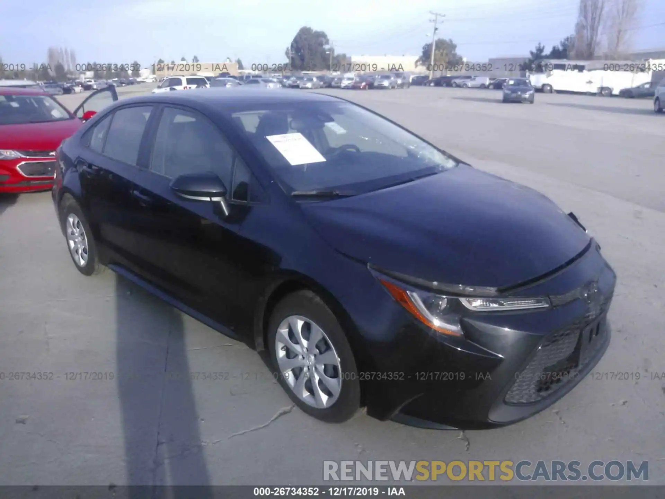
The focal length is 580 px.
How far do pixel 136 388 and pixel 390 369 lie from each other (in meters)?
1.73

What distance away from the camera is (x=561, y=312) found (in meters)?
2.74

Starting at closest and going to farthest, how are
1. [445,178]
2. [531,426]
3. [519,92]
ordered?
[531,426], [445,178], [519,92]

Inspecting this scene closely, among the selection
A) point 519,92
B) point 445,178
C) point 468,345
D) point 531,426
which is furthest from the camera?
point 519,92

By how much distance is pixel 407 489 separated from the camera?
9.17 ft

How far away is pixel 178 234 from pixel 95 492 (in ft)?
5.35

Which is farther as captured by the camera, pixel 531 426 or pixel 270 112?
pixel 270 112

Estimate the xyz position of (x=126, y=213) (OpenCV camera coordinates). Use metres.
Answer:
(-1.53, -0.27, 4.34)

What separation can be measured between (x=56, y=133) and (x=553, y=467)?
8.05 meters

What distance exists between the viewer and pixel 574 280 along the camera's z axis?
2.88m

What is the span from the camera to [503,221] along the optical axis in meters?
3.18

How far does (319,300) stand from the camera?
2963 mm

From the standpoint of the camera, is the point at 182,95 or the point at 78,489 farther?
the point at 182,95

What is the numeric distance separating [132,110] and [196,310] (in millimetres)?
1807

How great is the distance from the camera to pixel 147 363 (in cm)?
388

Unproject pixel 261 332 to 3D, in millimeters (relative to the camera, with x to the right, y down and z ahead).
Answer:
(-419, 487, 3439)

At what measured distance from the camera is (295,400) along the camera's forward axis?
3.34 metres

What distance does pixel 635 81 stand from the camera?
49.3 m

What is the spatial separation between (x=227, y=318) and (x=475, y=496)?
1.76 m

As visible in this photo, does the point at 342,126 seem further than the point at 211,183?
Yes

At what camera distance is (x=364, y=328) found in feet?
9.09

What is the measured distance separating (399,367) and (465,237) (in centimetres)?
75

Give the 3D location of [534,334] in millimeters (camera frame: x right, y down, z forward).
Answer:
(907, 383, 2619)
